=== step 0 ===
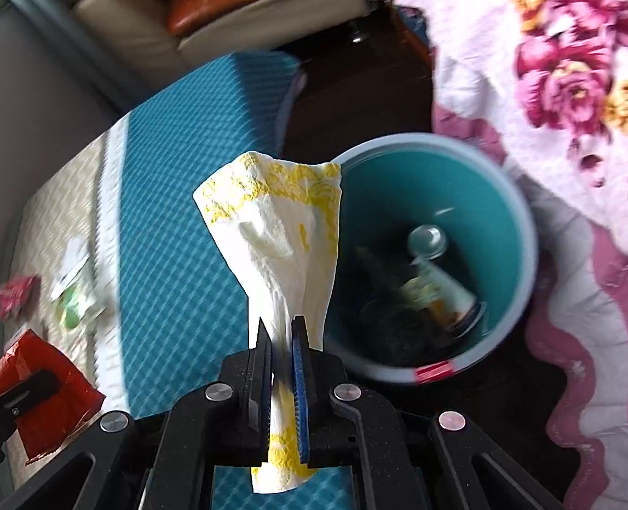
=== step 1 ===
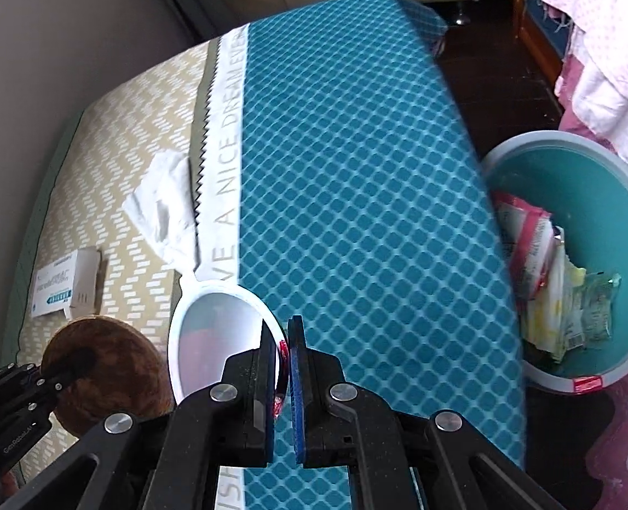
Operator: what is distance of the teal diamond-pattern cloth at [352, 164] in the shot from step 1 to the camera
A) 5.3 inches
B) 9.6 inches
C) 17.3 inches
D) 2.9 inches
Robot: B)
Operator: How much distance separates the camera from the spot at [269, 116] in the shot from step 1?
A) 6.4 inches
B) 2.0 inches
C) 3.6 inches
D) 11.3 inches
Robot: D)
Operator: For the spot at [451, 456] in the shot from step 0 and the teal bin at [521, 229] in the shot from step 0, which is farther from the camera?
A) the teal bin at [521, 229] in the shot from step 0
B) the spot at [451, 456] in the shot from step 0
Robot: A)
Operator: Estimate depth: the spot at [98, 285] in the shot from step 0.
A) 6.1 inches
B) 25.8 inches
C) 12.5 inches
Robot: C)
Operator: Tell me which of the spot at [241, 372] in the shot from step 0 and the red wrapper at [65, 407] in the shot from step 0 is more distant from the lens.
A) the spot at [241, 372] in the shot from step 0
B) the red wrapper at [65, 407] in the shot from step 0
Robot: B)
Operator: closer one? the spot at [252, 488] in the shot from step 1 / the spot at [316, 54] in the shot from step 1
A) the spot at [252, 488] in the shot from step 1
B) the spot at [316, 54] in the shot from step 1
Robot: A)
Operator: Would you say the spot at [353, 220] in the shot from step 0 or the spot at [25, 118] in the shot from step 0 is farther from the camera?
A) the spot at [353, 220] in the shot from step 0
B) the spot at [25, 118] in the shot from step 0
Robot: B)
